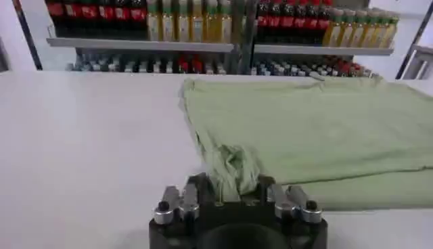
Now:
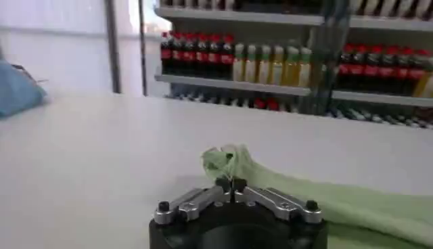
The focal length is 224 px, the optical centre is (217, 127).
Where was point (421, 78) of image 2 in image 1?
[327, 28]
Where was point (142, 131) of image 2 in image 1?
[4, 124]
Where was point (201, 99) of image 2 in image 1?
[117, 65]
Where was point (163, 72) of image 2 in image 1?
[58, 34]
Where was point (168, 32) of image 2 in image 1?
out of view
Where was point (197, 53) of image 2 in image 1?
[100, 8]
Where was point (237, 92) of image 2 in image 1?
[158, 53]
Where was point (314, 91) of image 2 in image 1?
[237, 46]
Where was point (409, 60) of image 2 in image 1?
[318, 10]
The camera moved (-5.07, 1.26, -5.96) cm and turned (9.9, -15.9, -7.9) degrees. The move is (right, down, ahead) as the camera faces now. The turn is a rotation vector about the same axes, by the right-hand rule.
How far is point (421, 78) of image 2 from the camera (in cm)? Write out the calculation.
Same point in image 1: (327, 28)
Lens distortion: small
Corrected for the turn = (327, 28) rotated by (-9.9, 15.9, 7.9) degrees = (421, 79)
Parallax in y = 79 − 78 = 1 px, too small to triangulate
Estimated depth ≈ 114.9 cm
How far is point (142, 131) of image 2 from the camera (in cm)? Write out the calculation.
Same point in image 1: (4, 124)
Lens distortion: small
Corrected for the turn = (4, 124) rotated by (-9.9, 15.9, 7.9) degrees = (99, 140)
Parallax in x = 99 − 142 = -43 px
Pixels from centre = 99 − 217 = -118 px
Depth = (focal length × move right − pixels from centre × move ahead) / parallax = (224 × (-5.07) − (-118) × (-5.96)) / (-43) = (-1135.68 − 703.28) / (-43) = -1838.96 / (-43) = 42.8 cm
